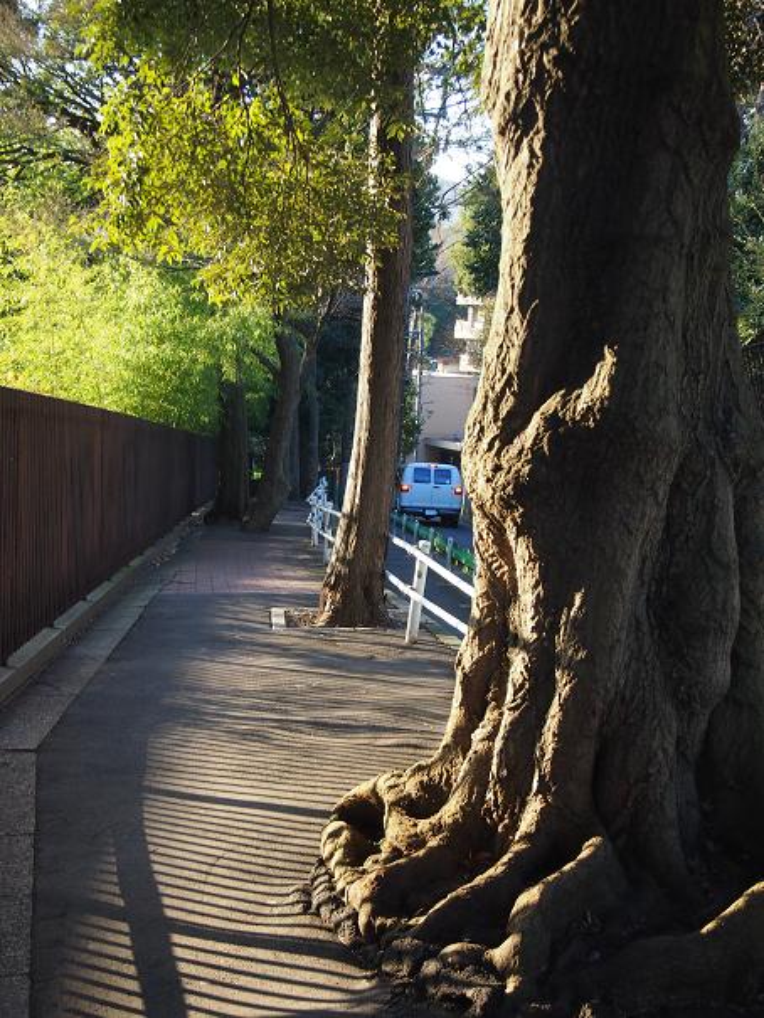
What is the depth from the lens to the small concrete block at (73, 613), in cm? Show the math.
Edges: (54, 627), (88, 598)
True span across the view ~ 43.1 cm
Span in pixels = sqrt((88 - 54)**2 + (627 - 598)**2) = 45 px
Focal length ~ 1220 px
Depth = focal length * true span / span in pixels = 1220 * 43.1 / 45 = 1168.5 cm
